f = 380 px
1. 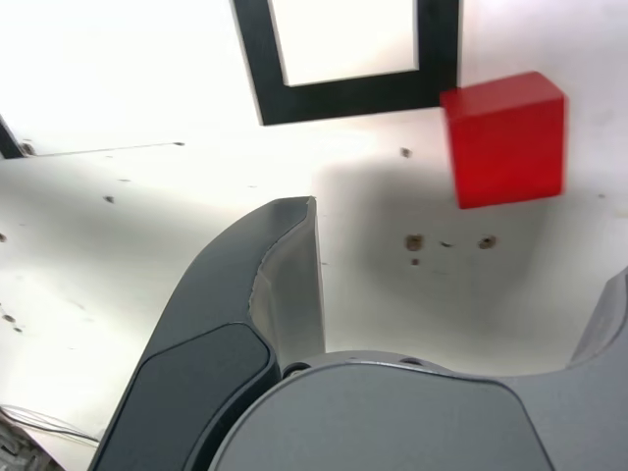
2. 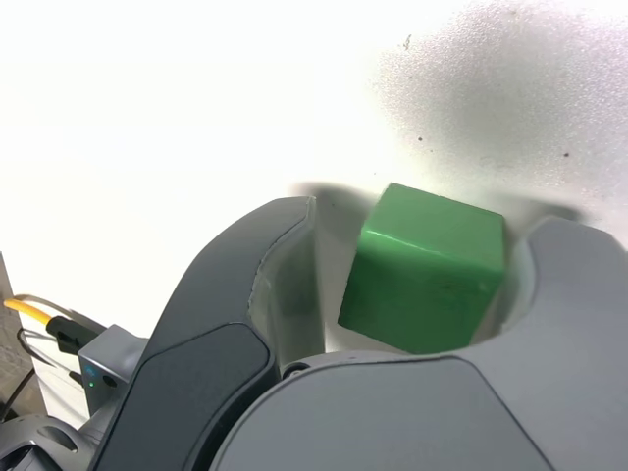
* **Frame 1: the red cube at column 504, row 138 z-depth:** 14.5 cm.
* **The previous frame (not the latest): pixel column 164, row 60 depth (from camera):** 19.3 cm.
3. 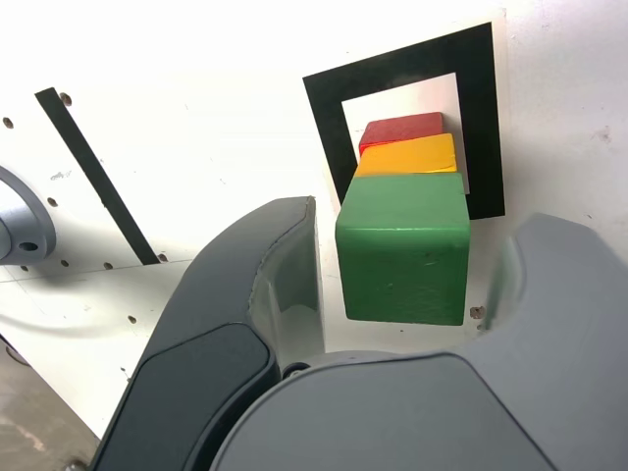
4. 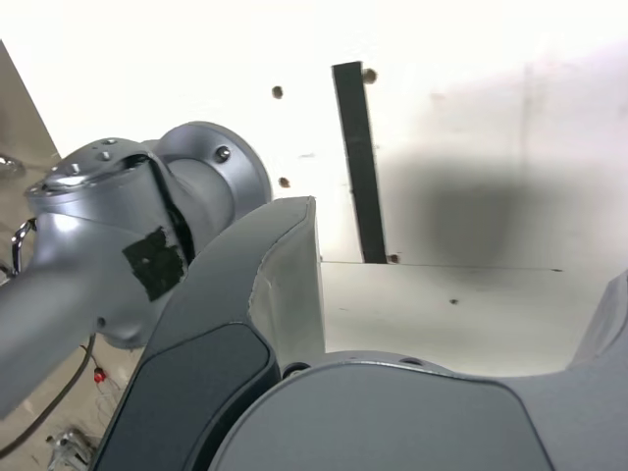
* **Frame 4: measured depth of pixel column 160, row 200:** 22.6 cm.
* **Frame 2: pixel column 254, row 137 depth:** 15.8 cm.
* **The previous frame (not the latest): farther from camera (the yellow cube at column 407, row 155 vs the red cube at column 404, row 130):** The red cube.
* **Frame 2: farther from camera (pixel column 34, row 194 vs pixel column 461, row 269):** Pixel column 34, row 194.
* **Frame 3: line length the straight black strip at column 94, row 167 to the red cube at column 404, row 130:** 23.1 cm.
